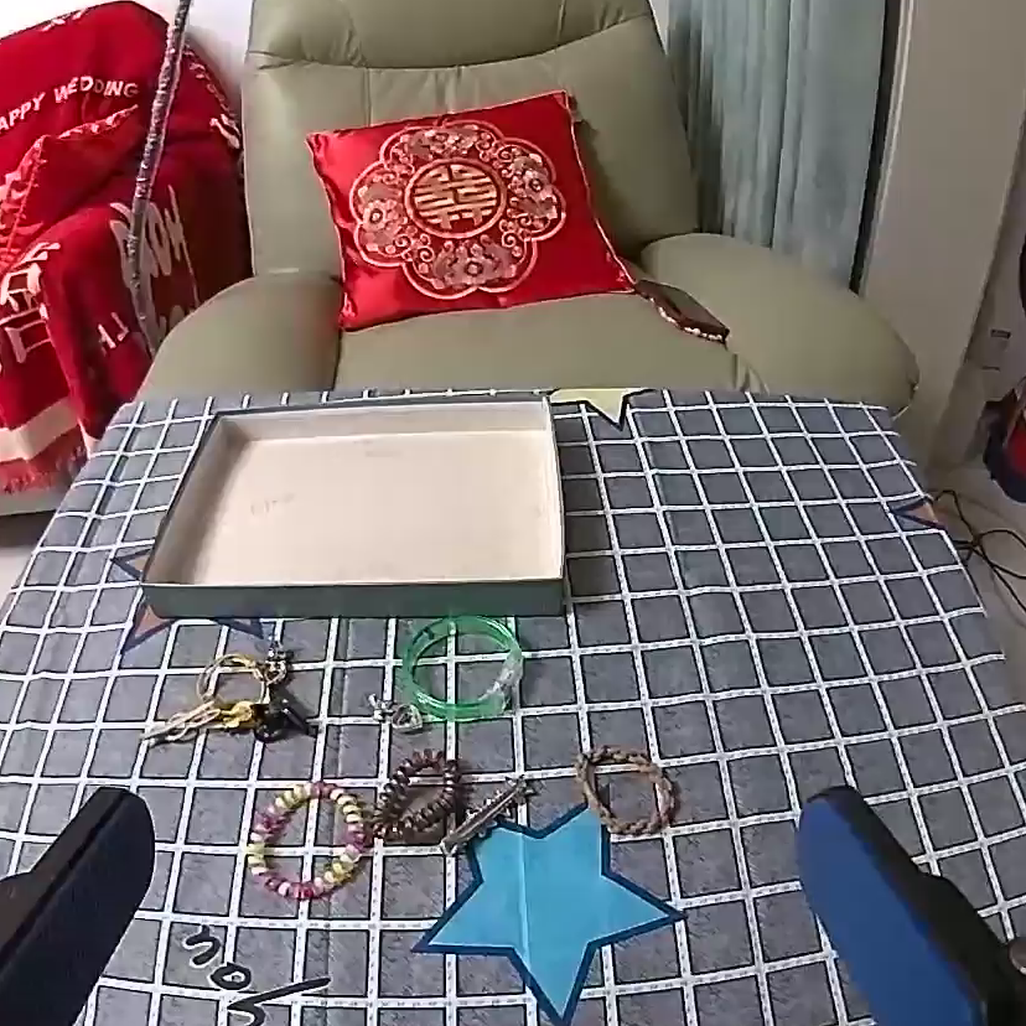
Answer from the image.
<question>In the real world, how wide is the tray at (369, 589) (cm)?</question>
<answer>That'd be about 30.3 cm.</answer>
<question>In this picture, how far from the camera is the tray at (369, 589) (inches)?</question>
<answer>Somewhere near 19.1 in.</answer>
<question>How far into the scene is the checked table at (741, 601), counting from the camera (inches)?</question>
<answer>It's 19.6 in away.</answer>
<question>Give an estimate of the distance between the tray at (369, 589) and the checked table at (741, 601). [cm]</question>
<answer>About 24.9 cm.</answer>
